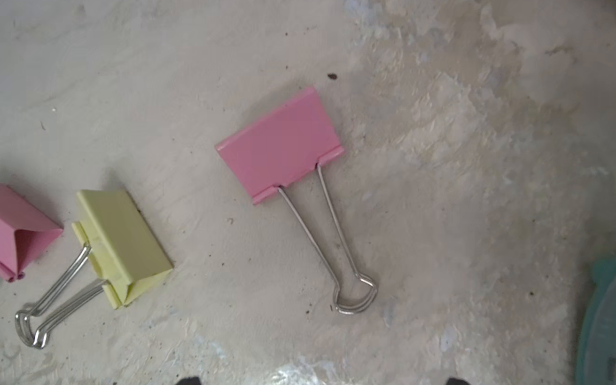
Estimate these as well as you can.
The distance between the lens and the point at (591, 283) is 12.5 centimetres.
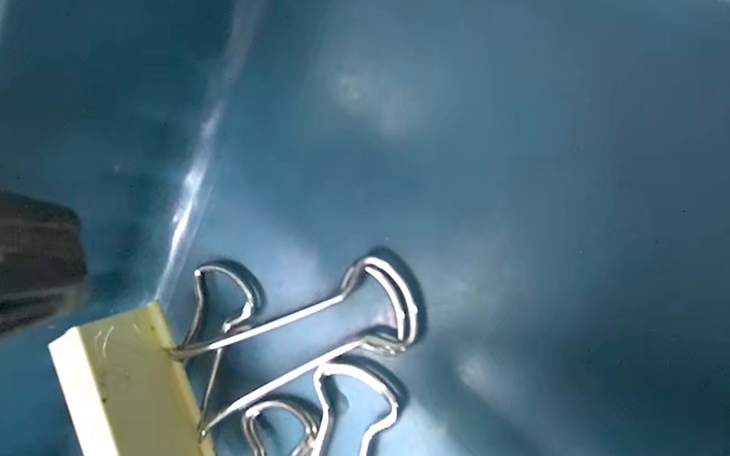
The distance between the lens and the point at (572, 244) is 12.3 centimetres.
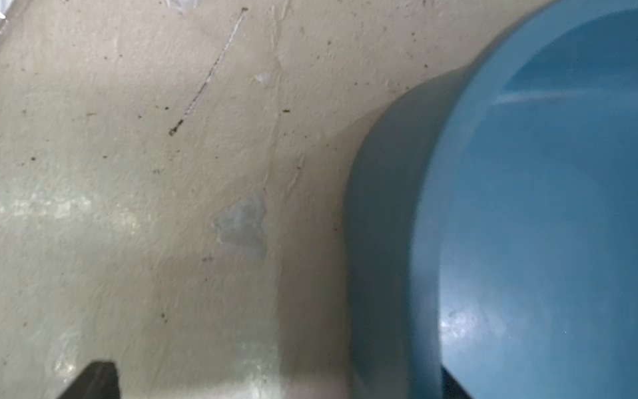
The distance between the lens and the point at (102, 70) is 11.5 centimetres.
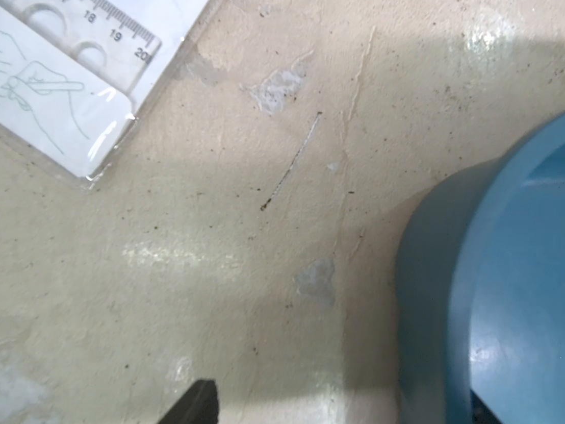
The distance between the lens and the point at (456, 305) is 6.9 centimetres.
